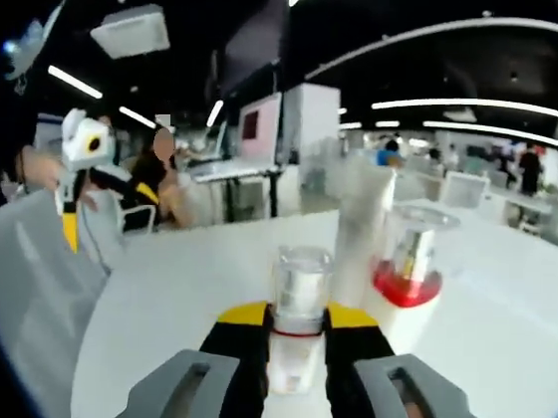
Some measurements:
> Check whether point [247, 143] lies at a greater depth than point [474, 235]. Reply YES or NO.
YES
> Of the two, point [216, 277] and the red-collared bottle at [409, 287], which is closest to the camera?
the red-collared bottle at [409, 287]
> If I'm looking through this camera, how far away is point [214, 197]? Use cm. Round it.
~174 cm
